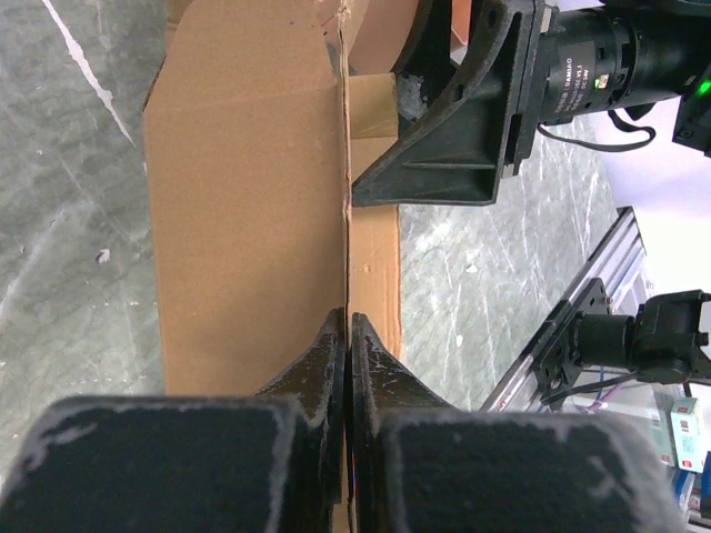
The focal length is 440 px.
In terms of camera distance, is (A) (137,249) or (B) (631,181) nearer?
(A) (137,249)

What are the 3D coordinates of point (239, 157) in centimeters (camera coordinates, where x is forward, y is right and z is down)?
(17.3, -4.6, -4.5)

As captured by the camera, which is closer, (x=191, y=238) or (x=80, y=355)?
(x=191, y=238)

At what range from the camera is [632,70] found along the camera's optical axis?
0.227m

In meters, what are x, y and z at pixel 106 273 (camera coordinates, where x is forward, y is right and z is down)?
(0.228, -0.131, 0.002)

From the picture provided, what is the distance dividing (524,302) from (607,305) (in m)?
0.191

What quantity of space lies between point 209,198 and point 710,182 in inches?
28.09

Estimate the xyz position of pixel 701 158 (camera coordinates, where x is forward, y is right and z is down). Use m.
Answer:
(0.602, 0.486, -0.156)

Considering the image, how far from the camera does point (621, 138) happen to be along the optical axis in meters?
0.655

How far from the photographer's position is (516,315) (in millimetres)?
467

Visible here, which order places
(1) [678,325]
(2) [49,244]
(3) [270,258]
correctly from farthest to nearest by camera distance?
(1) [678,325], (2) [49,244], (3) [270,258]

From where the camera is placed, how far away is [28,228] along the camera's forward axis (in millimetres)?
208

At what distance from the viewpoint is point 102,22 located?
234mm

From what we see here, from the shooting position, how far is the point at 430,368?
37.9 centimetres

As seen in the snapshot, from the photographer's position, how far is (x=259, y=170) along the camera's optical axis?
0.171 metres

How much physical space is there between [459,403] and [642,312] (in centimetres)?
23.9

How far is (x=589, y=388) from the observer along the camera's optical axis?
51.2cm

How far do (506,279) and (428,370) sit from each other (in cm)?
14.8

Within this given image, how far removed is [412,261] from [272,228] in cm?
21.9

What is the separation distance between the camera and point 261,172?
6.73 inches

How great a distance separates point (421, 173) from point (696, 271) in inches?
26.66

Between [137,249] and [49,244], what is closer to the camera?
[49,244]

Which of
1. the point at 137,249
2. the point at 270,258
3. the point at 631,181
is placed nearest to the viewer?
the point at 270,258
